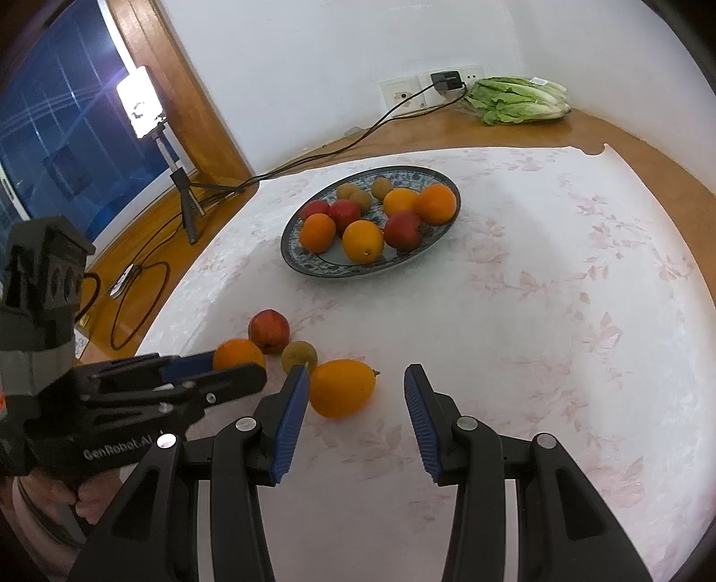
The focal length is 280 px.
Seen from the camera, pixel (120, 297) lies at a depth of four hundred fifty-nine millimetres.
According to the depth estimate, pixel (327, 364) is one hundred forty-eight millimetres from the camera.
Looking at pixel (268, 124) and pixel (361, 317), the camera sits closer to pixel (361, 317).
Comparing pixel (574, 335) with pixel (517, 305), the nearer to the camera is pixel (574, 335).
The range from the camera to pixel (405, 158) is three hundred forty-one millimetres.
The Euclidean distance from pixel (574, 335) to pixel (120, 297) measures seven hundred fifty-three millimetres.
